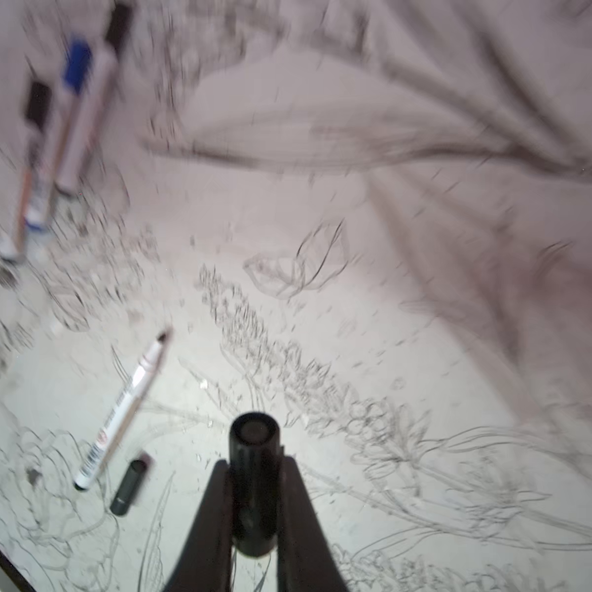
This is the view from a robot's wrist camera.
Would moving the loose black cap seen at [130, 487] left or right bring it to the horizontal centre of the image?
right
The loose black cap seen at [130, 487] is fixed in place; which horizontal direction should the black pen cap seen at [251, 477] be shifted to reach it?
left
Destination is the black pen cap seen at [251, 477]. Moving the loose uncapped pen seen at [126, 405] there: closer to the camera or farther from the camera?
closer
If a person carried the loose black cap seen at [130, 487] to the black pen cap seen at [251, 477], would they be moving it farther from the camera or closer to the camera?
closer
